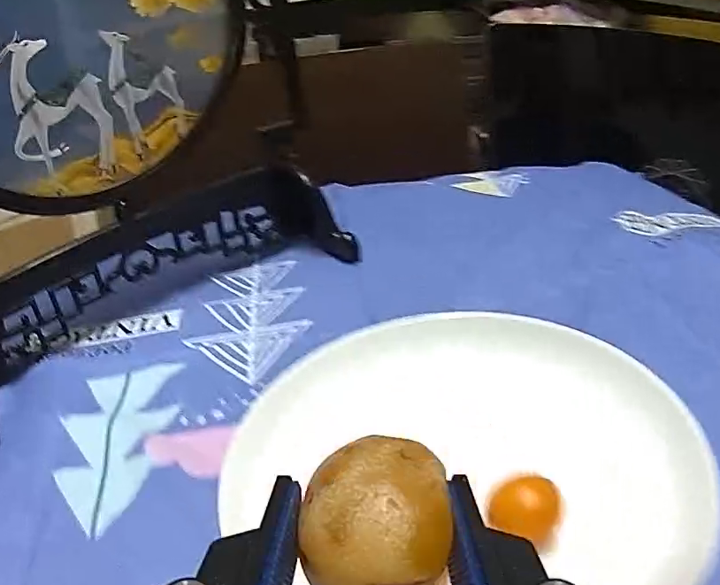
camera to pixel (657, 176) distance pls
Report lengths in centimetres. ~120.3 centimetres
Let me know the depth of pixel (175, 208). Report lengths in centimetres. ~48.2 centimetres
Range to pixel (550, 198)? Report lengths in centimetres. ~61.9 centimetres
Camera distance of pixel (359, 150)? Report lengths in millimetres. ~1221 millimetres
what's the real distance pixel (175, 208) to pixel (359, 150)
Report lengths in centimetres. ~79.7 centimetres
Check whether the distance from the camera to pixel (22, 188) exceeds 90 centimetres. No
